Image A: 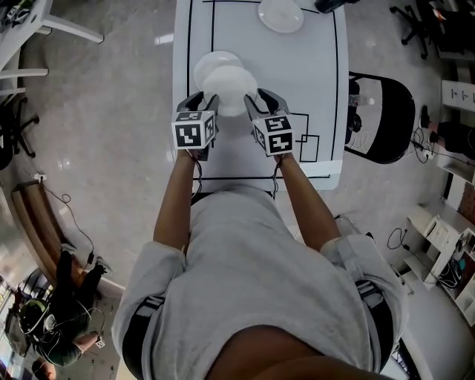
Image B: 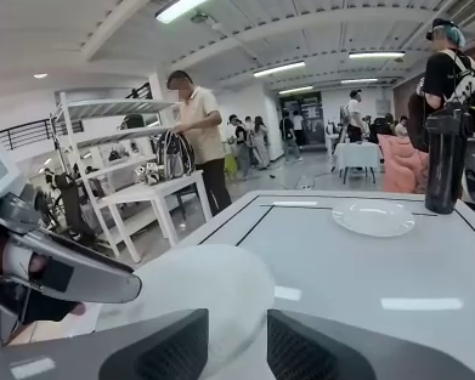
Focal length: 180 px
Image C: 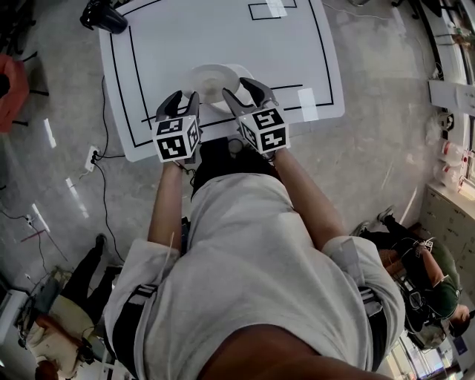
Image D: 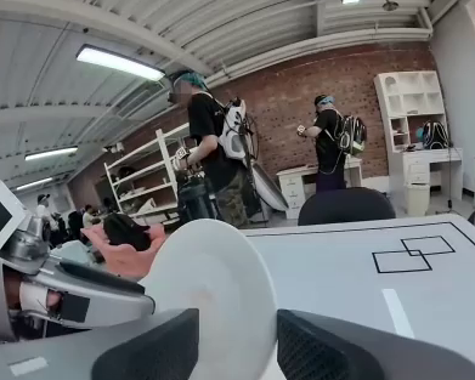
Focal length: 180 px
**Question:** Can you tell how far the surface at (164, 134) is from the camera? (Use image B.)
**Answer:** roughly 1.46 m

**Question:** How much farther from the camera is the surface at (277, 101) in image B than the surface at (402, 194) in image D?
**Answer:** 4.09 m

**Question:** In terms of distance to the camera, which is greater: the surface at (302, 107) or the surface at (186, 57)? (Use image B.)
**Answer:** the surface at (302, 107)

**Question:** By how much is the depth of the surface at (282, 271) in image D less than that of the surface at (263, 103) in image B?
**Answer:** 5.07 m

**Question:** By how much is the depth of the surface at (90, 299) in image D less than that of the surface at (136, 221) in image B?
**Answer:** 2.41 m

